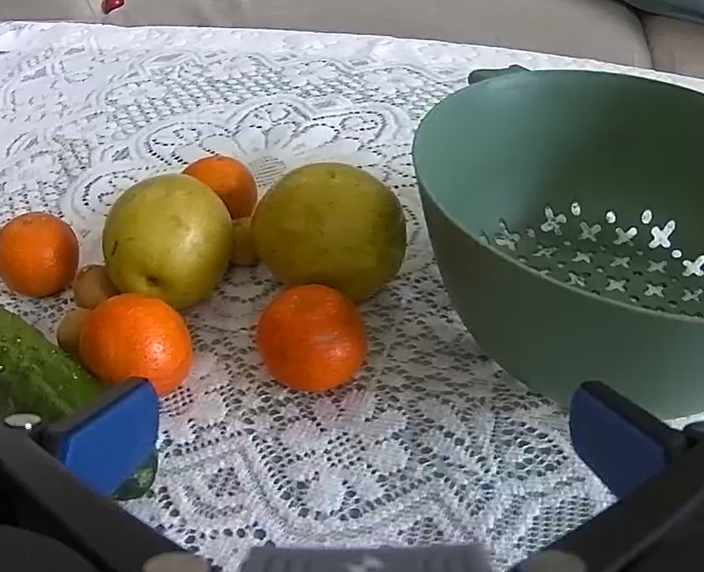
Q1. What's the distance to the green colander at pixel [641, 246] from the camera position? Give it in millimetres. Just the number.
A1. 322

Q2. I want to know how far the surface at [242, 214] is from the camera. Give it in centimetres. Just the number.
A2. 33.4

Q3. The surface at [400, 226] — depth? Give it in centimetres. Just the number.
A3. 27.7

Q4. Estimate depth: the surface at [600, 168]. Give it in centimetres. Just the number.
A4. 32.7

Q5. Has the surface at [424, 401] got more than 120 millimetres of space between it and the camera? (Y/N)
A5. Y.

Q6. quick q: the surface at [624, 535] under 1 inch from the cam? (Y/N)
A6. N.

